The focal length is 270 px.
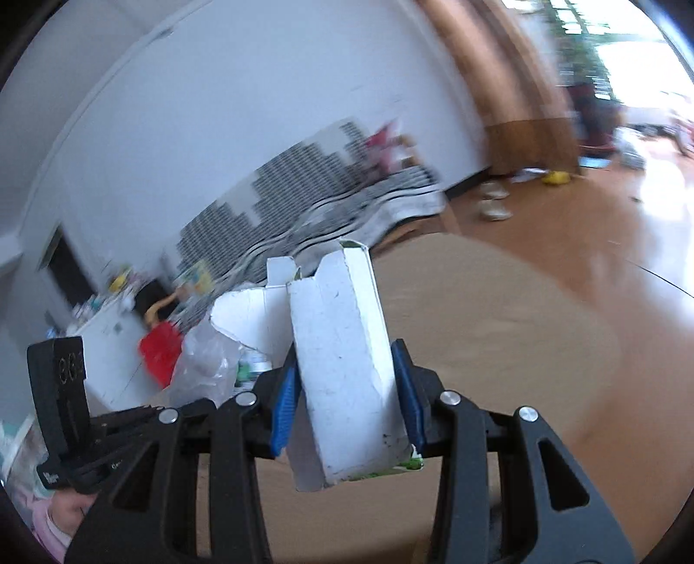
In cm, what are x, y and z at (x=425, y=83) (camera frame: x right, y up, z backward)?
(61.6, 159.8, -159.1)

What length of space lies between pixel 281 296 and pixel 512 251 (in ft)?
3.993

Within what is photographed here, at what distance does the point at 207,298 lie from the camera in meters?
1.229

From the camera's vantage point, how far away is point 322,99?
1534mm

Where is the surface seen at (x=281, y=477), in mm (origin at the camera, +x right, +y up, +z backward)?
(-74, -216, -236)

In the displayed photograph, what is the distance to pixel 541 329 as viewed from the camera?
0.220 metres

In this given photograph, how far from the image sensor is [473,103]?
1607 millimetres

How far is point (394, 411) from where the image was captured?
0.302 ft

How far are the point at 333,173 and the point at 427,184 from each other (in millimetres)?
668

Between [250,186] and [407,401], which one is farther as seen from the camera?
[250,186]

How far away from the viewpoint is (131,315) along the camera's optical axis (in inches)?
58.52

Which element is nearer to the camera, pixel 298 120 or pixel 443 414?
pixel 443 414

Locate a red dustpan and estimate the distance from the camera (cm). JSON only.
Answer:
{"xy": [161, 347], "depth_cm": 108.9}

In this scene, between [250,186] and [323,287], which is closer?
[323,287]

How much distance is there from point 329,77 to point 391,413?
2.087m

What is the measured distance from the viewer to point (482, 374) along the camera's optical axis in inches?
8.97

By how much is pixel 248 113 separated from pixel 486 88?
1.768m

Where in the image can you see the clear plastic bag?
[204, 365]

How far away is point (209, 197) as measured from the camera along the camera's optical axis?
5.284 feet
